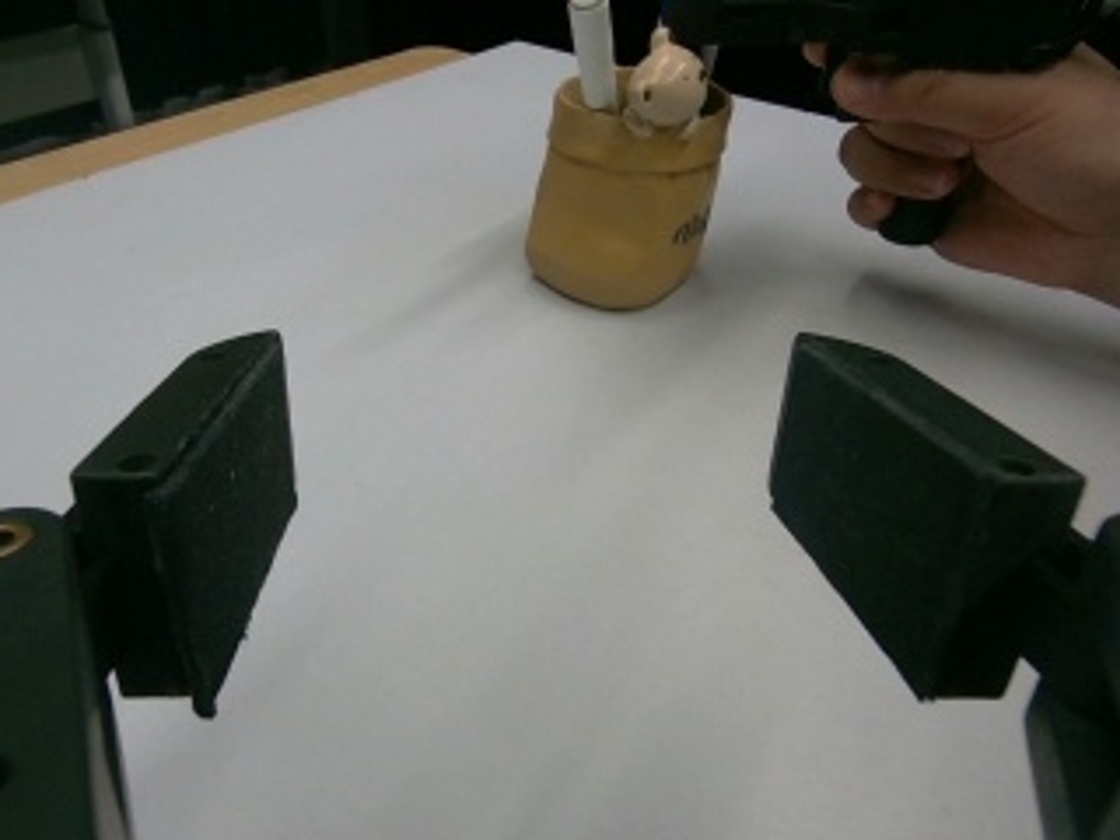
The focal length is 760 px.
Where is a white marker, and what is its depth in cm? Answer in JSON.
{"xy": [600, 89], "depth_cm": 27.2}
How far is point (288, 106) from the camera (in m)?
0.55
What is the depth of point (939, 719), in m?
0.18
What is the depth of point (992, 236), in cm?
30.6
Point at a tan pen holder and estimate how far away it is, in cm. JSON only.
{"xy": [624, 190], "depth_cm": 29.2}
